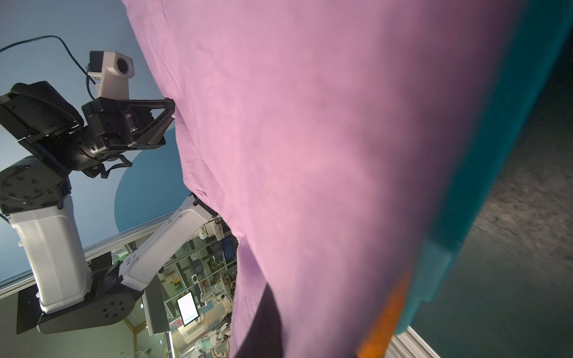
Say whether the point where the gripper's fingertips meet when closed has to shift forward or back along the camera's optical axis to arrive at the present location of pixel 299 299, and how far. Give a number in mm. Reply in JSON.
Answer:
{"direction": "back", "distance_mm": 25}

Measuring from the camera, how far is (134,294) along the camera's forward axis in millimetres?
385

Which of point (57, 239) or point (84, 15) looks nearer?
point (57, 239)

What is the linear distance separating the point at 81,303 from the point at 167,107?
34.7cm

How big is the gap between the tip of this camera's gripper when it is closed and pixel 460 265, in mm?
174

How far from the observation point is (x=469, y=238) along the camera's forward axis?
6.47 inches

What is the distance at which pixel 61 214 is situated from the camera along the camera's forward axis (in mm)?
299

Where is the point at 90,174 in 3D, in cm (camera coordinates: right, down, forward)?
(-30.3, 0.2, 31.2)

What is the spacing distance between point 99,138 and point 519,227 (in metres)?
0.44

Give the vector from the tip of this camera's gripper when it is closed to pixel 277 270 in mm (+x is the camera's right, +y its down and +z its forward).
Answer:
(-4, -13, -13)

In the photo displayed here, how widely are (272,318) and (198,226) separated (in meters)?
0.42

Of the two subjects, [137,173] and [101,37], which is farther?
[137,173]

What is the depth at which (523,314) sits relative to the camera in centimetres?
15.0

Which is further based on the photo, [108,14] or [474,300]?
[108,14]

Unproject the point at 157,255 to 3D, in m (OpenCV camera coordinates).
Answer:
(-0.261, 0.158, 0.409)

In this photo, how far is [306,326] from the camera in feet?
0.21

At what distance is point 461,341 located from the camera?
19.4 cm

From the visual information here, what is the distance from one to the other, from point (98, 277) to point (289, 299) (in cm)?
47.7

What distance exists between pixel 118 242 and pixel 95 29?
23.15 inches

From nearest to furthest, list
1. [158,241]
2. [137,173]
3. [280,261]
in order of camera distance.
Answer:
1. [280,261]
2. [158,241]
3. [137,173]

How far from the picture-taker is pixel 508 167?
0.13 meters

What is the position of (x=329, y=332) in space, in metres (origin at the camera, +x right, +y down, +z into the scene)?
(0.013, 0.045, 0.060)

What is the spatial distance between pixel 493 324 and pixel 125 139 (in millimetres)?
450

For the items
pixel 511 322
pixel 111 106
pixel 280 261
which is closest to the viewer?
pixel 280 261

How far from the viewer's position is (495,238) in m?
0.15

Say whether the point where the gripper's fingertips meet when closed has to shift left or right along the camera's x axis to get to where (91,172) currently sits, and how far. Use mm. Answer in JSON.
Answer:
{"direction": "left", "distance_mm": 302}

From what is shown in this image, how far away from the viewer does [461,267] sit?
17.5 centimetres
